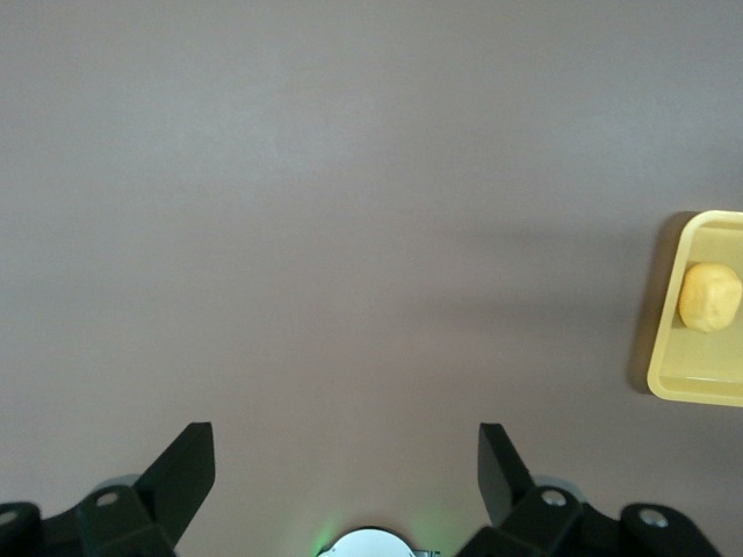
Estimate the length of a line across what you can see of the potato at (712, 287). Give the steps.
Real size: about 9.0 cm
Endpoints: (701, 331), (719, 263)
Size in the image = sqrt((719 - 701)^2 + (331 - 263)^2) = 70 px
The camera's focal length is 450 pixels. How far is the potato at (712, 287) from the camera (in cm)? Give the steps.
Distance = focal length * real size / size in the image = 450 * 9.0 / 70 = 57.9 cm
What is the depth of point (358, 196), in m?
0.605
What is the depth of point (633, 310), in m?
0.612
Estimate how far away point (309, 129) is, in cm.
58.9
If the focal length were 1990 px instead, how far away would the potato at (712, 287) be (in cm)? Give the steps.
Distance = focal length * real size / size in the image = 1990 * 9.0 / 70 = 255.9 cm
